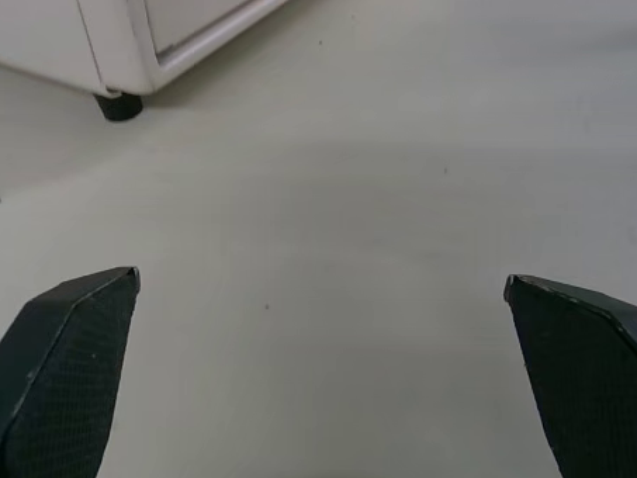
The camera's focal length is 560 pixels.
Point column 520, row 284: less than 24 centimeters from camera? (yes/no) Yes.
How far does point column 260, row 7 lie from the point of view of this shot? 28.4 centimeters.
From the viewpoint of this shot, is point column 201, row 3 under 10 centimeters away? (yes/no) No.
